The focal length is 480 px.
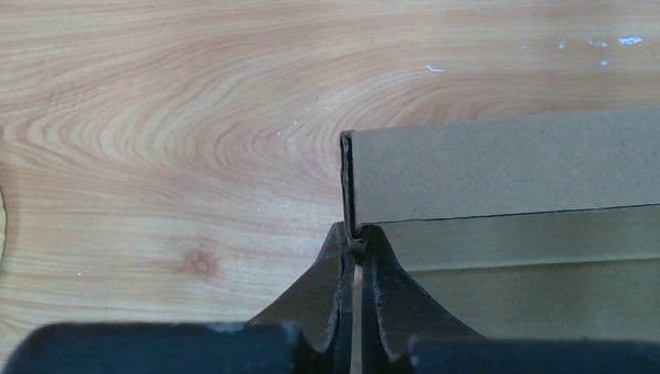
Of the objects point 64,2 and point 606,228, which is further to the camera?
point 64,2

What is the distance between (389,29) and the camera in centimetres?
19.4

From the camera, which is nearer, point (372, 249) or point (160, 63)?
point (372, 249)

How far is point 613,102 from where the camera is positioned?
0.180 m

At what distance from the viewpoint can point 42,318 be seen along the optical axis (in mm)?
211

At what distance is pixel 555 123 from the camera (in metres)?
0.106

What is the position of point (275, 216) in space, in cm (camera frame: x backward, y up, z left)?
(-19.8, -1.2, 2.2)

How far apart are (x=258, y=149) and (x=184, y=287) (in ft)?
0.215

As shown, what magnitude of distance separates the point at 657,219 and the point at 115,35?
0.235m

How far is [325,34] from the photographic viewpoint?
0.197m

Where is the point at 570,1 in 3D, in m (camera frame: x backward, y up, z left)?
(-0.184, 0.075, -0.098)

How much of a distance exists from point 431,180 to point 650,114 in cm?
5.3

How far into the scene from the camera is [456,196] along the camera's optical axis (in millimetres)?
105

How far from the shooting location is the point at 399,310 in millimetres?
83

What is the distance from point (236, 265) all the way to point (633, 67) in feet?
0.591

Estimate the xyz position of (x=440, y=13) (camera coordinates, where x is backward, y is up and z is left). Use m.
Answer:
(-0.191, 0.071, -0.045)

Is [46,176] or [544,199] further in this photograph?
[46,176]

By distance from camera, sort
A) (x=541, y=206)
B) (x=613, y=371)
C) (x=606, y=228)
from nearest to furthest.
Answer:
(x=613, y=371) → (x=541, y=206) → (x=606, y=228)

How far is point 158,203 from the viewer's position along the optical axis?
0.675 feet

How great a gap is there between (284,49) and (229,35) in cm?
2.5

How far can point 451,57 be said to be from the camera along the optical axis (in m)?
0.190

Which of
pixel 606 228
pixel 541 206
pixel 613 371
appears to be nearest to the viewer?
pixel 613 371

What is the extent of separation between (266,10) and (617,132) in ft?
0.485
